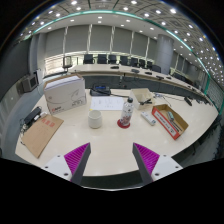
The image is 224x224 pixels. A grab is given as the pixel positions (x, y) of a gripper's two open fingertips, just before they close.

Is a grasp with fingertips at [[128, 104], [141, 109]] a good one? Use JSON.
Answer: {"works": false, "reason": "finger_hits_object"}

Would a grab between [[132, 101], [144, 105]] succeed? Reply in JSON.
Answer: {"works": false, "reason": "misses"}

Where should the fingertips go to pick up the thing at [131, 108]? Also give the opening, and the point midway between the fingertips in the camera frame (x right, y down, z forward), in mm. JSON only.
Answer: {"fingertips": [[123, 100], [135, 105]], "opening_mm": 74, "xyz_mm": [92, -46, 470]}

